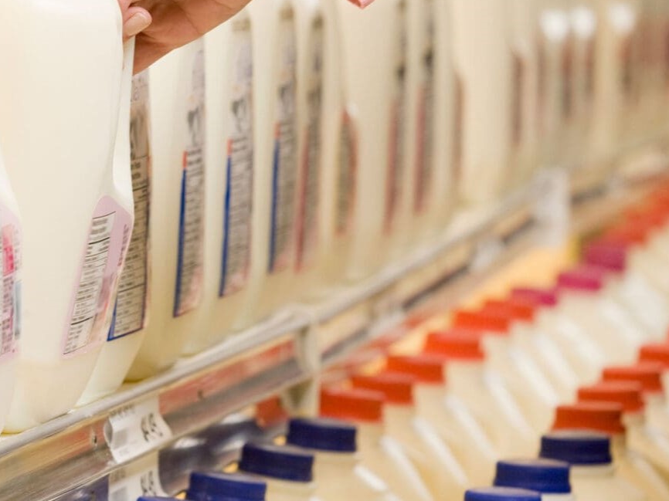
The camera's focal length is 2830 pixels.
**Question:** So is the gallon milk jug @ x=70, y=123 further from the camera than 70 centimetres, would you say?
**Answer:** Yep.

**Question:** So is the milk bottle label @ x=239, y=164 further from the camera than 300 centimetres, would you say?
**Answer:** Nope.

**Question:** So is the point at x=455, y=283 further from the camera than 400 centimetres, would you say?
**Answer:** Nope.

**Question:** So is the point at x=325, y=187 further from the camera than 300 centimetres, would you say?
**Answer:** Nope.

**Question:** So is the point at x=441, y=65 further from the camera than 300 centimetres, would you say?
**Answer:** Nope.

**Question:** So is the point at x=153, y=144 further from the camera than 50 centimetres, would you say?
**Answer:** Yep.

